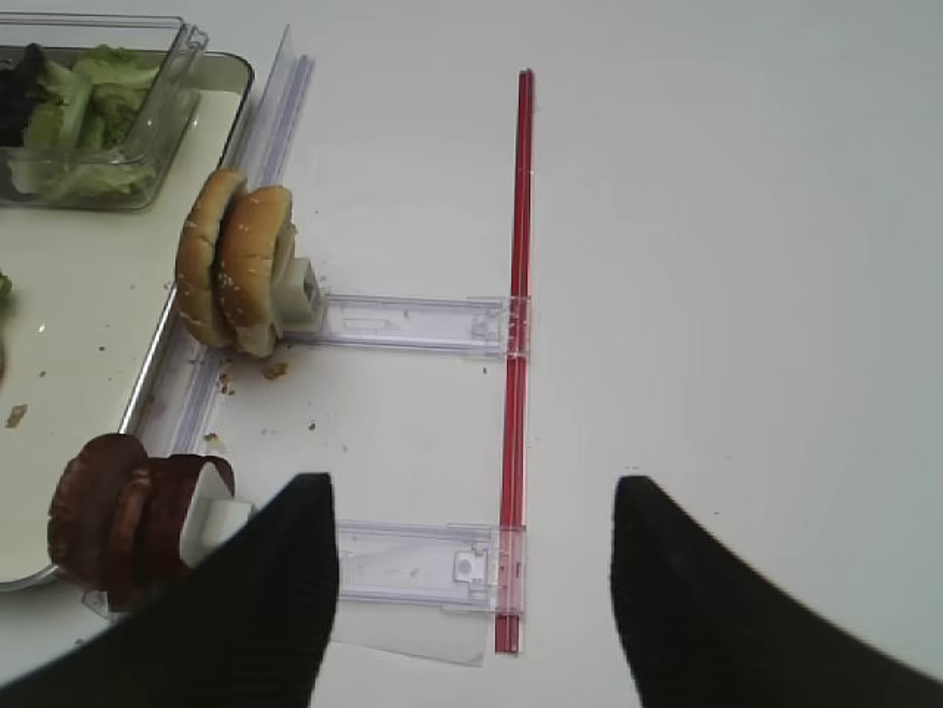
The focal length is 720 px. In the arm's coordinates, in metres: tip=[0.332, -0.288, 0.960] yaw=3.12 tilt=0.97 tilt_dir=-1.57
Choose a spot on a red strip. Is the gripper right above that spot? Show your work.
Red strip: at (516, 404)
Where the gripper would land: (484, 706)
Offset right in the image ≈ 0.018 m
Offset up in the image ≈ 0.139 m
Image right, in the arm's axes = (cos(yaw), sin(yaw)) = (cos(3.12), sin(3.12)) = (-1.000, 0.022)
Image up, in the arm's axes = (-sin(yaw), cos(yaw)) = (-0.022, -1.000)
Move = offset right × image right + offset up × image up = 0.018 × (-1.000, 0.022) + 0.139 × (-0.022, -1.000) = (-0.021, -0.139) m
Target = tip + move = (0.332, -0.288) + (-0.021, -0.139) = (0.311, -0.427) m
Distance to move = √((-0.021)² + (-0.139)²) = 0.141 m
Lined up (within 0.02 m)? 0.141 ≥ 0.02, so no
